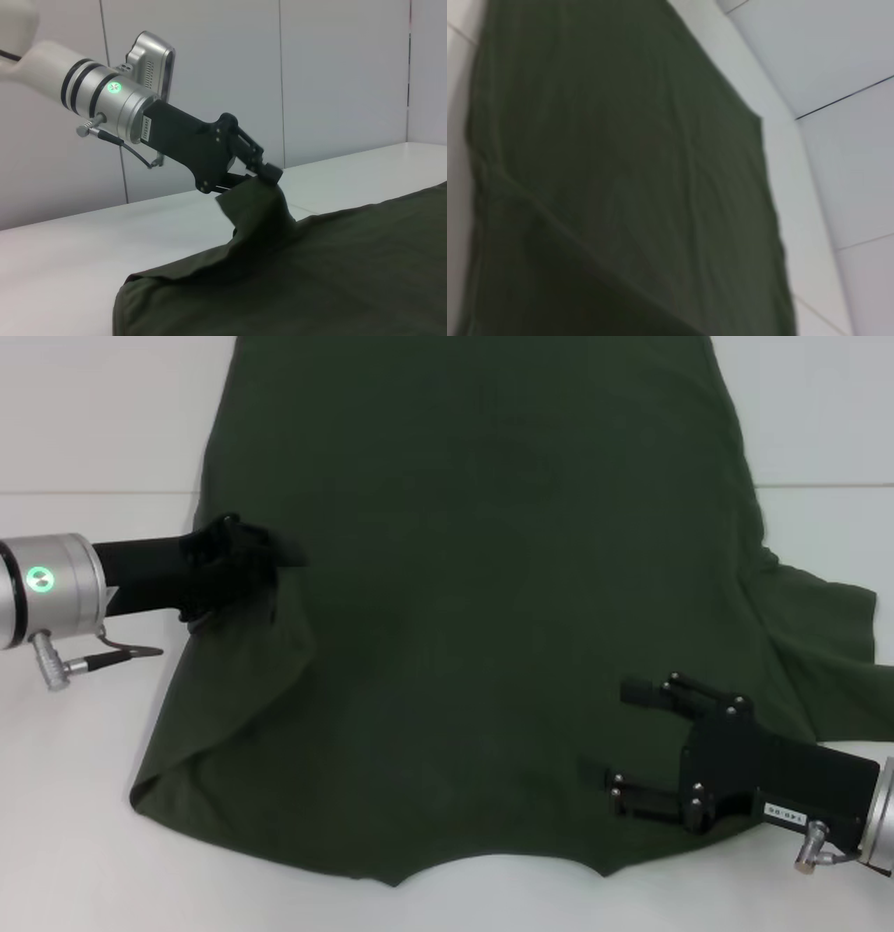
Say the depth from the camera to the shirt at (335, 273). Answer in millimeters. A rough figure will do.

Around 462 mm.

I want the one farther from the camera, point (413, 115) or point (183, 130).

Point (413, 115).

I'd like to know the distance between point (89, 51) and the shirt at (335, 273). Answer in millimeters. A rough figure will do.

Around 581 mm.

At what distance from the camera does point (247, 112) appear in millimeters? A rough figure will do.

Around 956 mm.

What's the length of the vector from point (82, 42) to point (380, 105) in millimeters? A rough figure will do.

Around 770 mm.

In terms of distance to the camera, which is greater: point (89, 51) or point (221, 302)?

Point (89, 51).

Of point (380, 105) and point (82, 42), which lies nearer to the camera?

Point (82, 42).

